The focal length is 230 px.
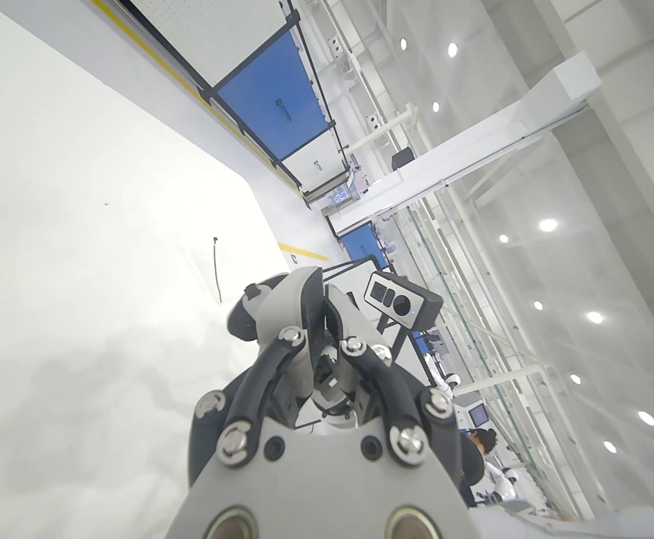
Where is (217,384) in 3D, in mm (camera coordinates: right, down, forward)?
(-131, 143, 290)

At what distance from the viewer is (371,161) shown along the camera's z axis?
13.474 ft

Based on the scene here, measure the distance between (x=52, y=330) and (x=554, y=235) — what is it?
13.521 ft

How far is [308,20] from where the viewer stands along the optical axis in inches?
149.70

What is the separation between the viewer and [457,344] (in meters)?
4.325

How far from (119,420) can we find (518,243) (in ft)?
14.542

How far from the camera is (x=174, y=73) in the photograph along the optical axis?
4.741 ft

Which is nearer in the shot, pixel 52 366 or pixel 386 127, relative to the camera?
pixel 52 366

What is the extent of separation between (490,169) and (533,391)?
368.7cm

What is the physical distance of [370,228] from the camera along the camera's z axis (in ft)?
10.899

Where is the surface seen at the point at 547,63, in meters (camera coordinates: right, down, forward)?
(2.299, -2.119, 2.300)

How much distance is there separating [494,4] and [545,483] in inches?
268.90

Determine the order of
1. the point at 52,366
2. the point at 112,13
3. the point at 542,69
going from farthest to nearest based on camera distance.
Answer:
the point at 542,69 > the point at 112,13 > the point at 52,366

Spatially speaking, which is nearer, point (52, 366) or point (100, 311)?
point (52, 366)

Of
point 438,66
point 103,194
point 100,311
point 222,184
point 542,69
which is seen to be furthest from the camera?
point 438,66

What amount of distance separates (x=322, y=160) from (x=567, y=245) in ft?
10.185

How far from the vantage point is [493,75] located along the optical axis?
8.956 feet

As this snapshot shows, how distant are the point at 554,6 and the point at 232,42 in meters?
2.960

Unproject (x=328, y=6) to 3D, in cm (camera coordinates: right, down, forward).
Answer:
(13.3, -444.4, 379.9)

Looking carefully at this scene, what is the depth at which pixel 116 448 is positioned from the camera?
0.182 meters

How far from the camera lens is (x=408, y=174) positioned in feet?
9.383

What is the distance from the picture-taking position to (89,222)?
8.96 inches
